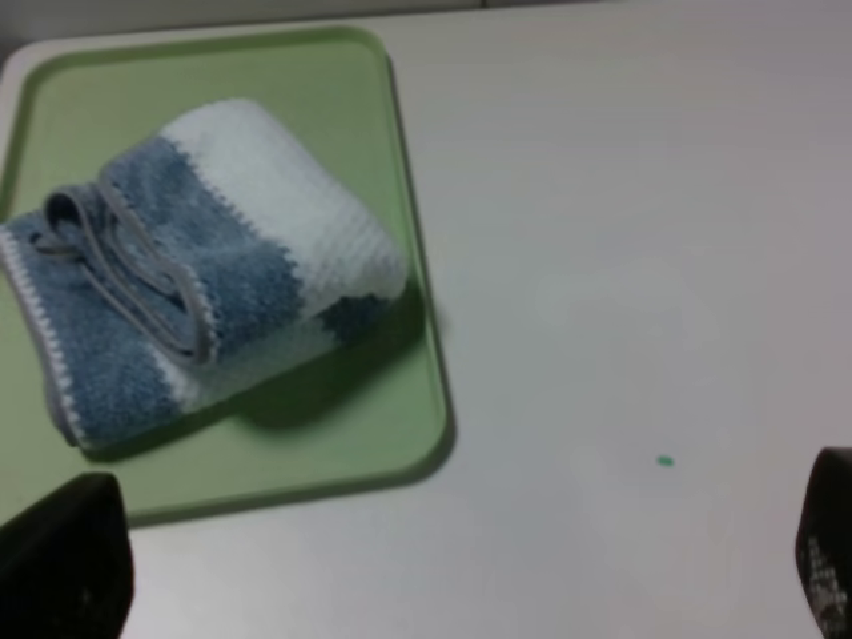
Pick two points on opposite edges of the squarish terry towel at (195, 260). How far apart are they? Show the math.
True size ≈ 17.8 cm
Edge pixels: (34, 335), (347, 191)
Size in the image = √((347 - 34)² + (335 - 191)²) = 345 px
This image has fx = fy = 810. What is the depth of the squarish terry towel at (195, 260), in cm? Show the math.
Distance = focal length · true size / size in the image = 810 · 17.8 / 345 = 41.8 cm
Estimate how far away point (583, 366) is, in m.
0.452
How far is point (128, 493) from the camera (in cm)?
41.1
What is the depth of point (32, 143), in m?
0.566
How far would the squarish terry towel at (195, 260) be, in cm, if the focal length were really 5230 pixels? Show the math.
Distance = focal length · true size / size in the image = 5230 · 17.8 / 345 = 269.8 cm
